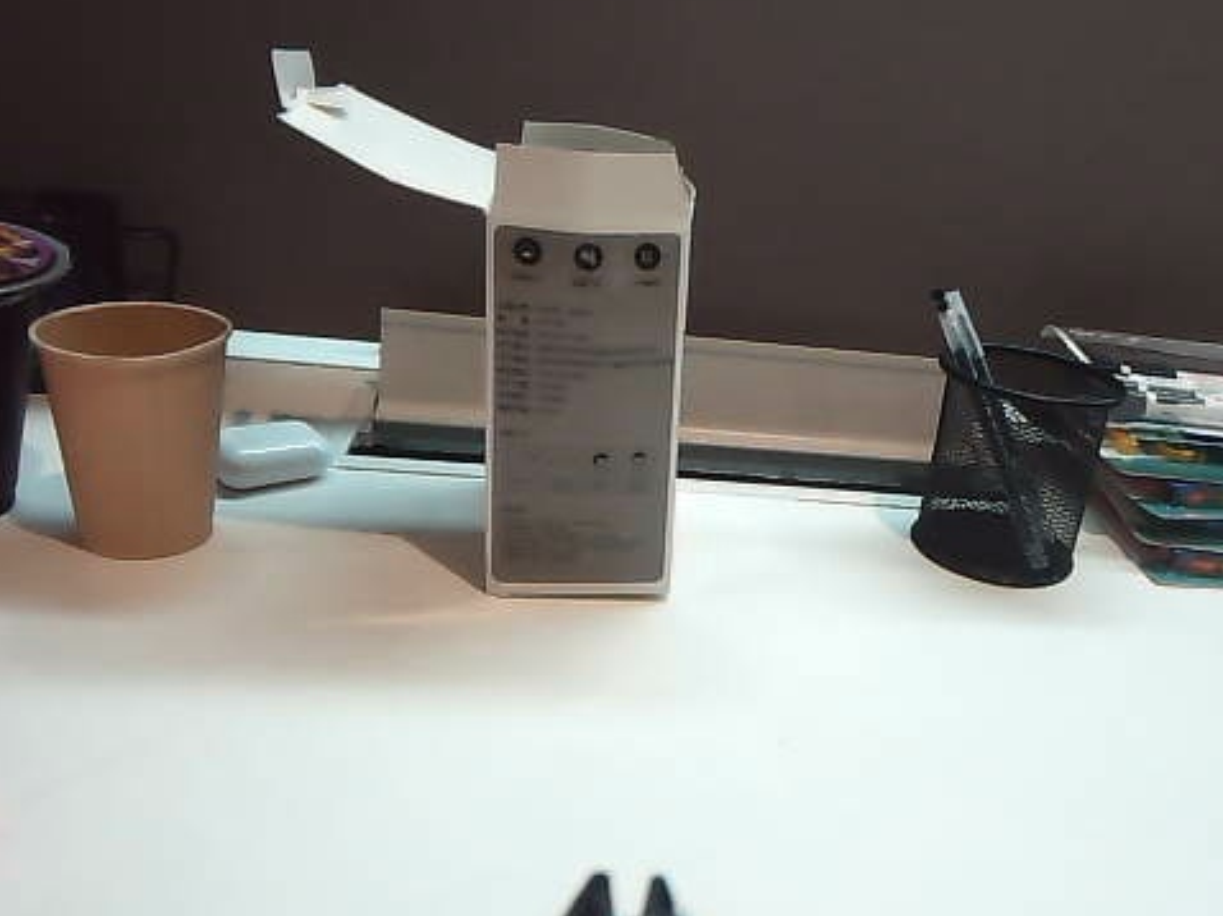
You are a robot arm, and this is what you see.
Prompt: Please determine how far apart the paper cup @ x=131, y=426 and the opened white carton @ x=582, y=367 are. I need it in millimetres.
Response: Somewhere around 181mm.

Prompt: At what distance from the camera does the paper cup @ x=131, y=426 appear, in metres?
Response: 0.47m, roughly.

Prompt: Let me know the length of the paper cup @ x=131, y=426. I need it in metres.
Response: About 0.11m.

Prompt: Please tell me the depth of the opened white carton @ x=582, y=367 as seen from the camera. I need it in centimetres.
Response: 46cm from the camera.

